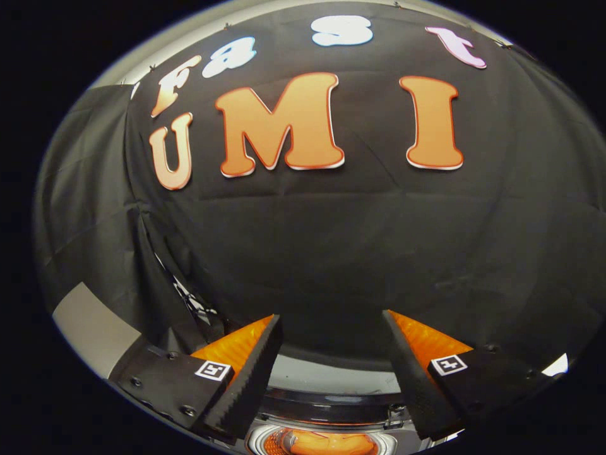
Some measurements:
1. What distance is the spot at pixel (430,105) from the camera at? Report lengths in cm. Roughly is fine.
36
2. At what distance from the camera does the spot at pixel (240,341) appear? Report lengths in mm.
104
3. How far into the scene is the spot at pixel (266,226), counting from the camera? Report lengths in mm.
627
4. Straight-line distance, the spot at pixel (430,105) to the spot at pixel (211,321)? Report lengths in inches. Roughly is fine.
60
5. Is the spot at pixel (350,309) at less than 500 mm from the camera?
No
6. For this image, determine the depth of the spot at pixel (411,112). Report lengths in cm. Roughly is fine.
38
